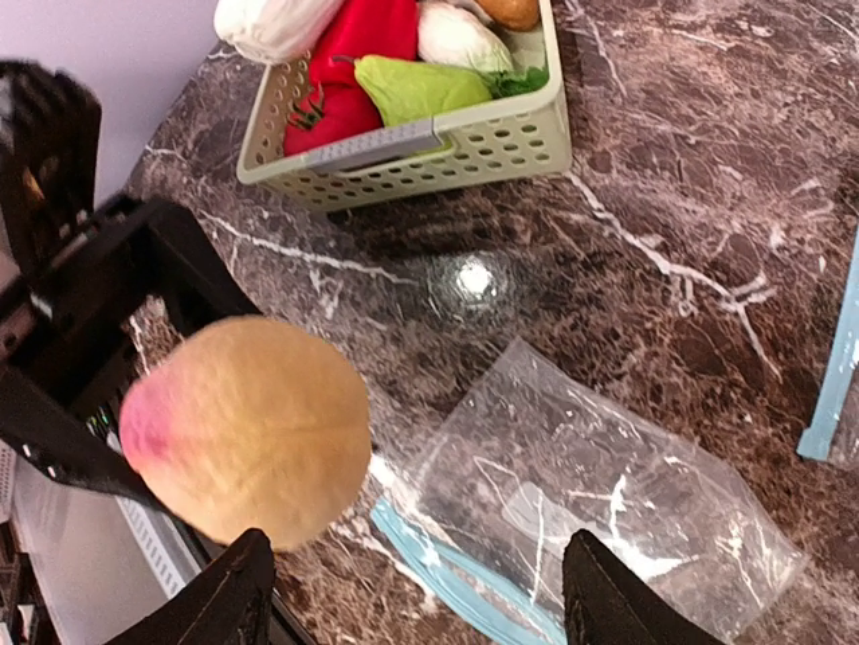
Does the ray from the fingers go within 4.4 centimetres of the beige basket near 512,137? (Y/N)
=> N
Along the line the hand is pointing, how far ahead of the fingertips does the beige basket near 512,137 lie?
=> 18.6 centimetres
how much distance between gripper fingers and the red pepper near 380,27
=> 30.4 centimetres
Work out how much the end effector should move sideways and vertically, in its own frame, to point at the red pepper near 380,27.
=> 2.6 centimetres left, then 15.2 centimetres up
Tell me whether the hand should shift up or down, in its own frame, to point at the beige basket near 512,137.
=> up
